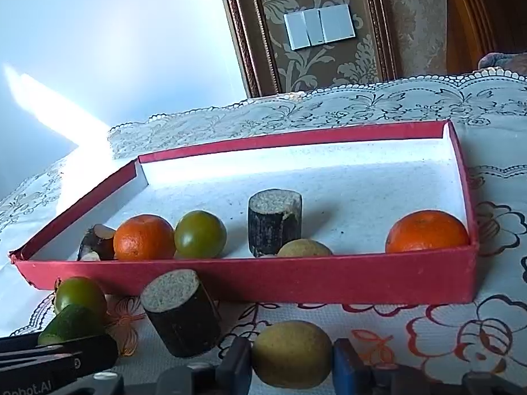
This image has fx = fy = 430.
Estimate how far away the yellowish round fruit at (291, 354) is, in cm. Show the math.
True span ~ 2.3 cm
Endpoints: (290, 388), (293, 320)
Span in the image = sqrt((293 - 290)**2 + (388 - 320)**2) = 68 px
Distance from the camera = focal length * true span / span in the image = 430 * 2.3 / 68 = 14.5 cm
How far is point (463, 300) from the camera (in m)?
0.194
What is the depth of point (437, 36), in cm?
110.8
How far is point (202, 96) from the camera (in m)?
0.933
